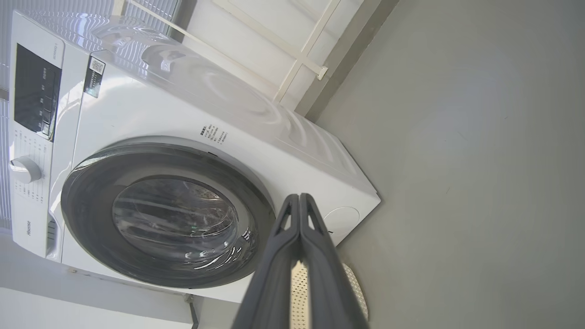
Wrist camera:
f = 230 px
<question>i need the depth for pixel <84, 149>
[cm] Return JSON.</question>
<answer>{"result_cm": 39.7}</answer>
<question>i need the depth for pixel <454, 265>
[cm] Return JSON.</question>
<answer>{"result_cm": 40.3}</answer>
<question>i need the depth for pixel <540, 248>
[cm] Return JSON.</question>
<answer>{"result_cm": 30.6}</answer>
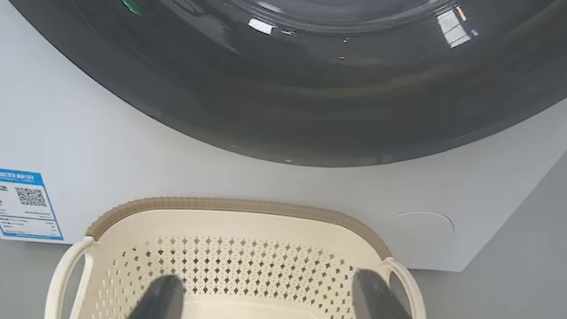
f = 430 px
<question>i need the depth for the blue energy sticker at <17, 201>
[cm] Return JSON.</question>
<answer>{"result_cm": 41.9}</answer>
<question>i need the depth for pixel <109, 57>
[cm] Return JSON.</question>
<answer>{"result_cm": 29.1}</answer>
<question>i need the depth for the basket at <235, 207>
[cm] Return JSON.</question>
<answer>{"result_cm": 41.1}</answer>
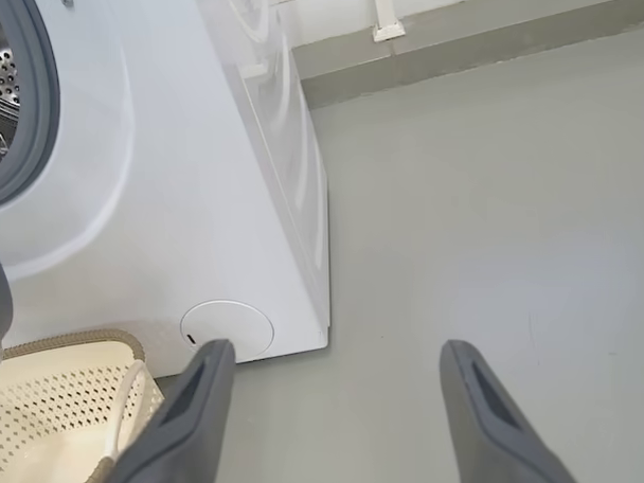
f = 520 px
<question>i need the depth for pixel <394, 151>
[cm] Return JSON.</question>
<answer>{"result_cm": 98.3}</answer>
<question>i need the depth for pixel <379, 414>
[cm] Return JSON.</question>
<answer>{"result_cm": 53.6}</answer>
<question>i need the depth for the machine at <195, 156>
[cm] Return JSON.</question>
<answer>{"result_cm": 45.2}</answer>
